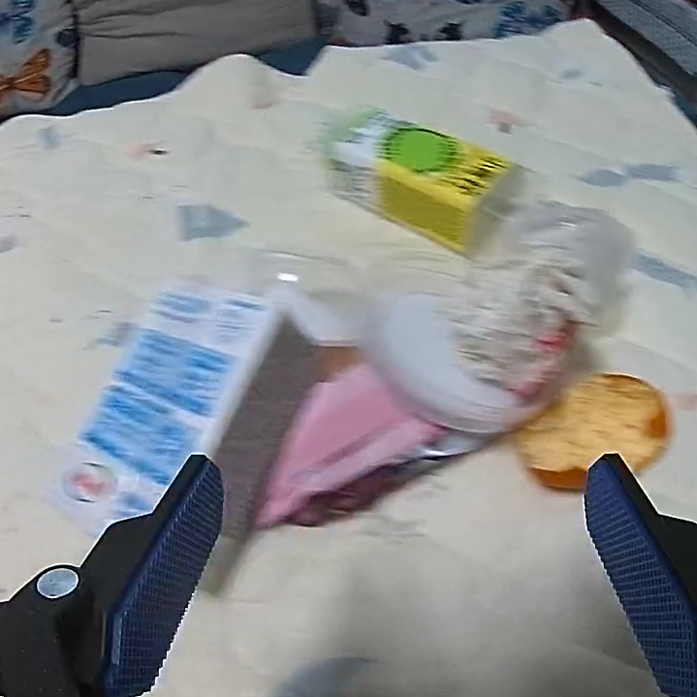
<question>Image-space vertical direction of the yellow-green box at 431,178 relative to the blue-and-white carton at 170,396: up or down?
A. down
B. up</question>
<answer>B. up</answer>
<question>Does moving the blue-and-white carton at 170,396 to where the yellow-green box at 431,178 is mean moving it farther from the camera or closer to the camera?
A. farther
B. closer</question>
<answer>A. farther</answer>
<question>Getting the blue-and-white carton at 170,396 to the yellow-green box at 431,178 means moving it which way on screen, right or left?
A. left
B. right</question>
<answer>B. right</answer>
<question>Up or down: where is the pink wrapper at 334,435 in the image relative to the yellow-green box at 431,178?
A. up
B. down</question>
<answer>B. down</answer>
